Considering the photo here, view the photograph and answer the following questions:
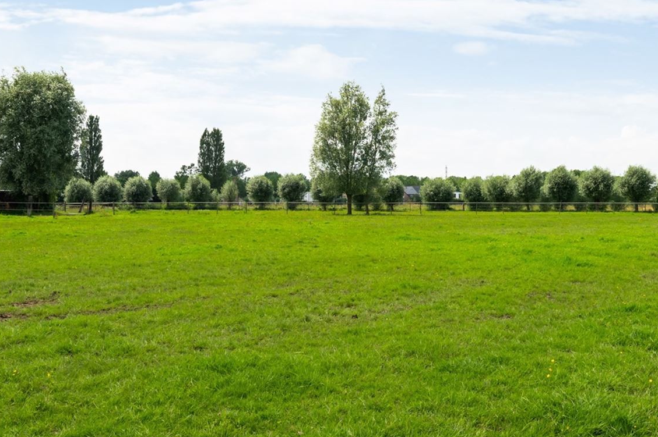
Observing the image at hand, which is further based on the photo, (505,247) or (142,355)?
(505,247)

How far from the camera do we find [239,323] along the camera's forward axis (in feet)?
34.3

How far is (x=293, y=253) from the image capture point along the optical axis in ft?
67.3

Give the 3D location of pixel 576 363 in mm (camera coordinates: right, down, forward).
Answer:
(3061, 1800, 7285)

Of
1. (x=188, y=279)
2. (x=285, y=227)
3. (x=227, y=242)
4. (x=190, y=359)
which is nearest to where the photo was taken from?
(x=190, y=359)

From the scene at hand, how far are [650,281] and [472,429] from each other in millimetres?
9700

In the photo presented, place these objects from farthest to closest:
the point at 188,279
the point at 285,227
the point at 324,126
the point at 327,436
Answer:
the point at 324,126
the point at 285,227
the point at 188,279
the point at 327,436

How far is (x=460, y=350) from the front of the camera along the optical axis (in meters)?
8.12

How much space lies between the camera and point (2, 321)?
11.1 metres

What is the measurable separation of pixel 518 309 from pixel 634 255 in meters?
9.30

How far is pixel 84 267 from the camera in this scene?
17765 mm

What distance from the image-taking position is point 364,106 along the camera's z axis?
7013 cm

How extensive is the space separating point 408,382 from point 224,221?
1541 inches

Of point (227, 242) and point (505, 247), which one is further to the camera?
point (227, 242)

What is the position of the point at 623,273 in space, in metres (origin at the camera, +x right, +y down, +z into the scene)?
(7.36, 1.40, 14.36)

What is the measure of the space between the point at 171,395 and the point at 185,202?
74303 millimetres

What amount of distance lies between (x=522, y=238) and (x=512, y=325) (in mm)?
15680

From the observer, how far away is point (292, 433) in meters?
5.75

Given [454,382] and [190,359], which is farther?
[190,359]

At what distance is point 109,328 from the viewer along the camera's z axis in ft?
33.9

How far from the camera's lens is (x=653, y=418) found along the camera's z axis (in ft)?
18.3

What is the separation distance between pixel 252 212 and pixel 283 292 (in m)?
54.4

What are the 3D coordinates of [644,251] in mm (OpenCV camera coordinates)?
(10363, 1144, 18729)
